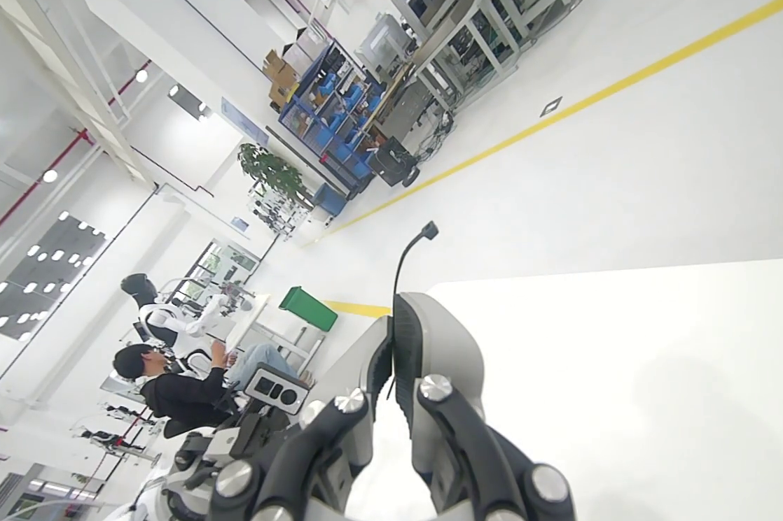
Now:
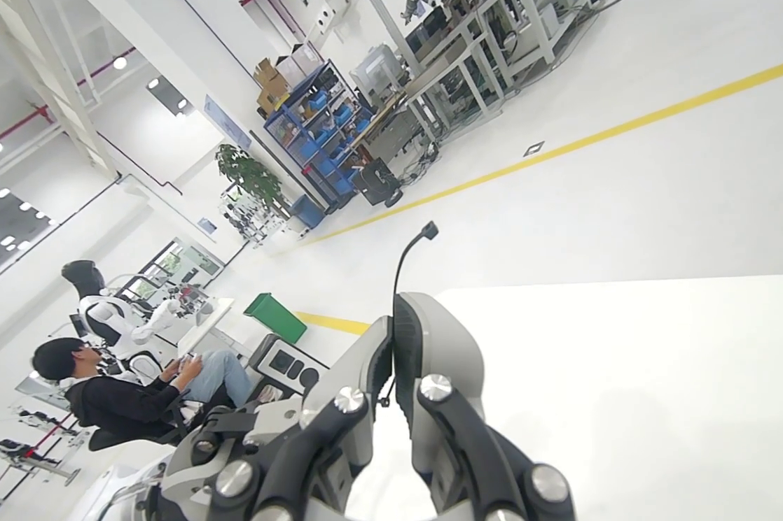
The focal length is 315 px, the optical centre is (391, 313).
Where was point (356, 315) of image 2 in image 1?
[382, 299]
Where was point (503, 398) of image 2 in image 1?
hidden
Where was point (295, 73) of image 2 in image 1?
[302, 60]
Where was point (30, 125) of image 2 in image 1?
[75, 149]
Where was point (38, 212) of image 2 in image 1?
[94, 230]
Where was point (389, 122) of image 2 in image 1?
[400, 96]
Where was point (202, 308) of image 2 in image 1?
[242, 304]
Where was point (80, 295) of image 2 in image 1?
[139, 305]
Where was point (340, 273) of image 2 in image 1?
[365, 259]
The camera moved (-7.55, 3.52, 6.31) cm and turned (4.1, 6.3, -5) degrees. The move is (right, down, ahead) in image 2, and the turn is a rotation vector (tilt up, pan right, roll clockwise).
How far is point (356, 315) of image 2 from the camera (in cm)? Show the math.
Match in image 1: (382, 299)
Lens distortion: small
Without the rotation = (382, 299) rotated by (-4.1, -6.3, 5) degrees = (347, 319)
Disparity in x = 347 - 356 = -9 px, too small to triangulate
Estimated depth ~ 230.3 cm
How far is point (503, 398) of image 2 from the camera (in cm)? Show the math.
Match in image 1: hidden, so can't triangulate
Estimated depth ~ 35.8 cm
